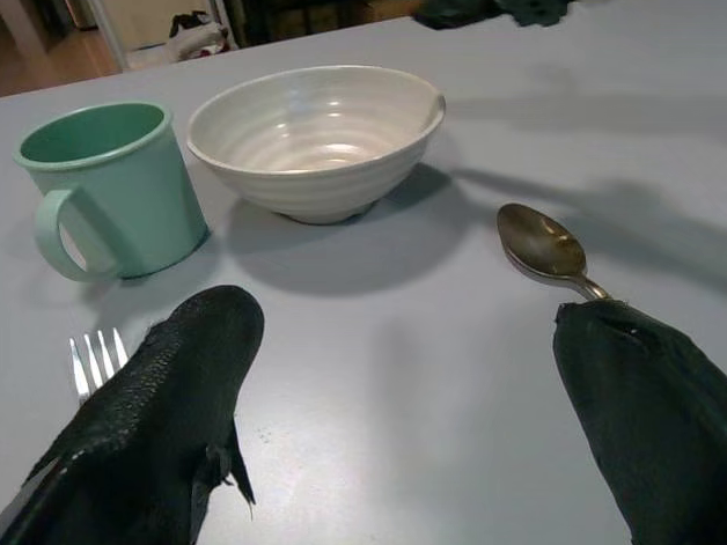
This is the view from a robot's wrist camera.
closer one (pixel x=175, y=409, pixel x=101, y=151) ... pixel x=175, y=409
pixel x=462, y=213 camera depth (mm) ... 306
nearest pick (pixel x=634, y=281, pixel x=250, y=152) ... pixel x=634, y=281
depth at pixel x=17, y=331 (mm) ... 261
d(pixel x=17, y=331, pixel x=462, y=213) (mm) ... 269
range to pixel x=401, y=301 (mm) ... 253
